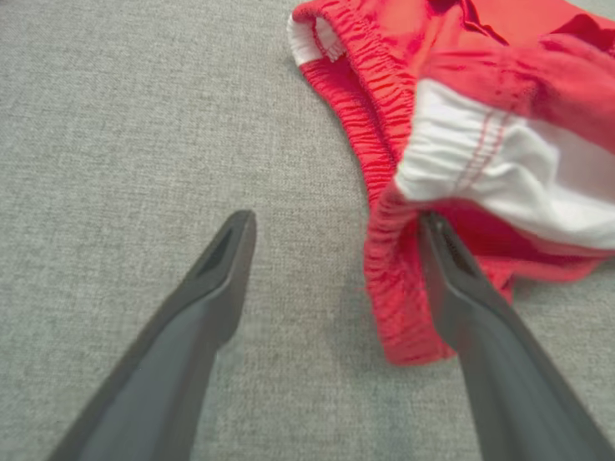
<question>Give the depth of the spot at x=305, y=210 relative to the camera. Tell me briefly.</question>
<answer>From where the picture was taken, the spot at x=305, y=210 is about 143 mm away.</answer>
<question>what is distance of the spot at x=299, y=293 to the camera
Tell me briefly.</question>
<answer>The range from the camera to the spot at x=299, y=293 is 129 mm.</answer>
<question>Does the gap between the lens and the spot at x=434, y=262 exceed 51 mm? Reply YES or NO.</question>
<answer>YES</answer>
